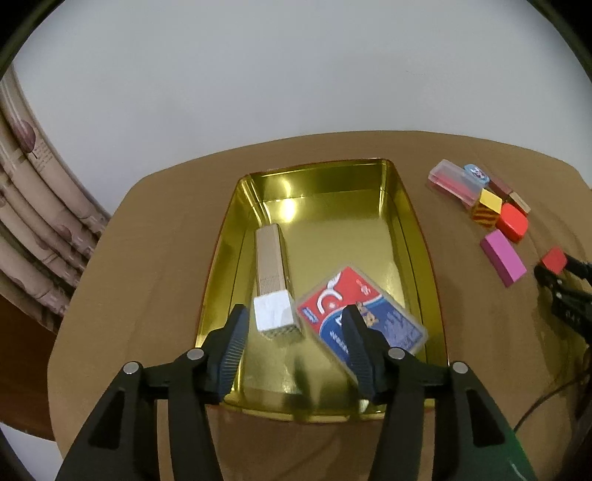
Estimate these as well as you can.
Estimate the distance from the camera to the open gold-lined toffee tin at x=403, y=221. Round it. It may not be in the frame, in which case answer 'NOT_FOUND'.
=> 21 centimetres.
